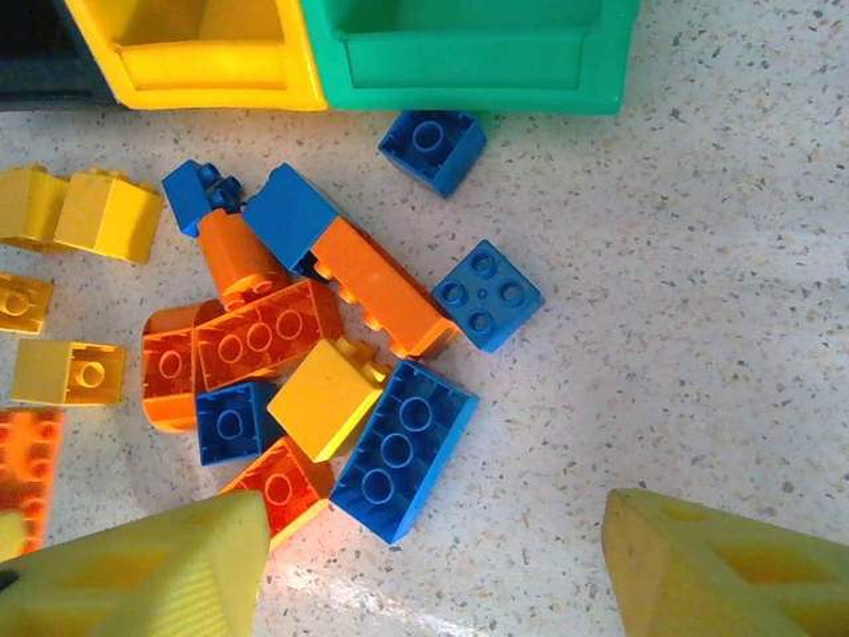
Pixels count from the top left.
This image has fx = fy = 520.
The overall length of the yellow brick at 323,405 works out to 4.9 centimeters.
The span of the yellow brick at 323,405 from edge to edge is 3.4 centimeters.
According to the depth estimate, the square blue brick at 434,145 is 22.1 centimeters from the camera.
